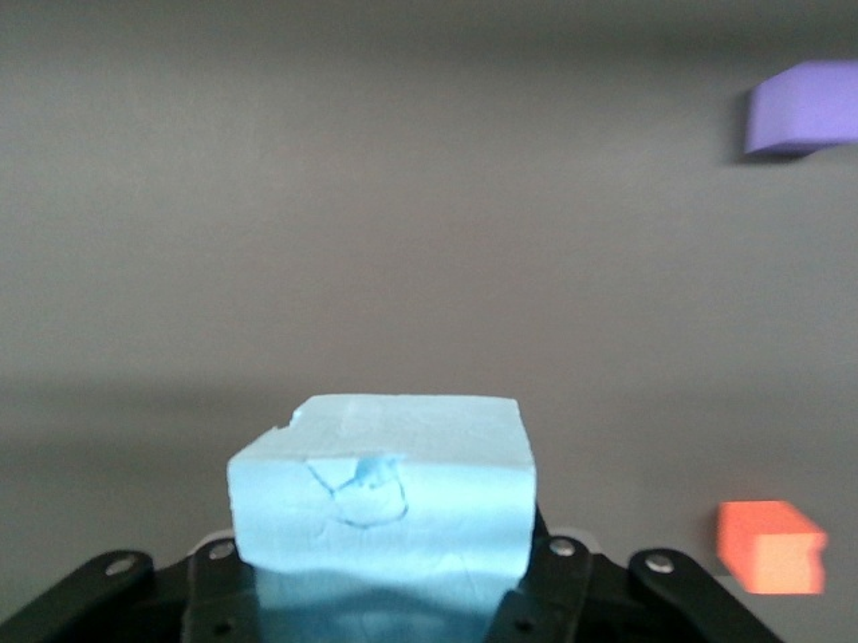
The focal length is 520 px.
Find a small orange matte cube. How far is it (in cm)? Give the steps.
Location: (770, 544)
Endpoints: (772, 501), (772, 595)
Apparent size = 595 − 501 = 94 px
Physical size ≈ 8.8 cm
Distance = focal length × physical size / apparent size = 520 × 8.8 / 94 = 48.7 cm
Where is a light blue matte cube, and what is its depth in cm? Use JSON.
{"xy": [384, 485], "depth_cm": 11.6}
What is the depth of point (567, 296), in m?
0.51
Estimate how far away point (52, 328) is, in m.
0.54
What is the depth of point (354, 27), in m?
0.48
